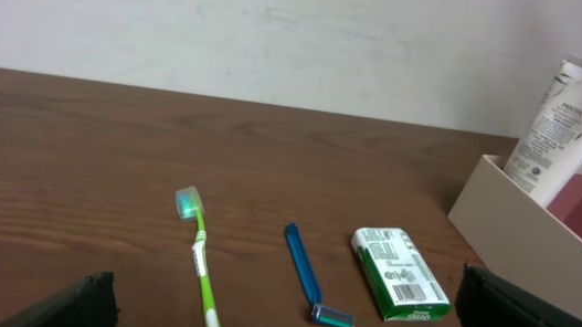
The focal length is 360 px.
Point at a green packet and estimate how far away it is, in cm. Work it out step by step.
Pixel: (405, 288)
Opposite edges: (365, 227), (422, 319)
Span in the image = √((422 - 365)² + (319 - 227)²) = 108 px
True span ≈ 9.1 cm
Depth = focal length · true span / span in the image = 360 · 9.1 / 108 = 30.3 cm
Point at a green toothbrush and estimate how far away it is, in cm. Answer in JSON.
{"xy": [190, 208], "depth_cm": 34.5}
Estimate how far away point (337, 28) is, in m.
0.560
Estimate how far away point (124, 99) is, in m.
0.530
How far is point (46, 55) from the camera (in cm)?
53.3
